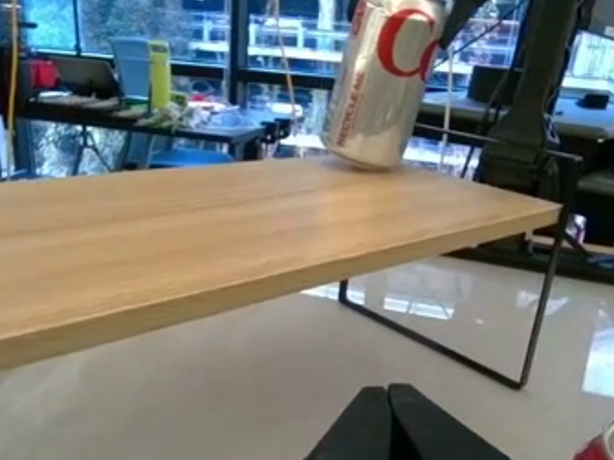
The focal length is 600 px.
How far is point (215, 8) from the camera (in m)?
3.43
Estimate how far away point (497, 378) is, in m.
0.48
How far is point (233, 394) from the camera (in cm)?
43.3
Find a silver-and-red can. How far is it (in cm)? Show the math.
Pixel: (380, 74)
Edge pixels: (342, 59), (426, 82)
Apparent size = √((426 − 342)² + (82 − 59)²) = 87 px
Actual size ≈ 6.2 cm
Depth = focal length × actual size / apparent size = 600 × 6.2 / 87 = 42.8 cm
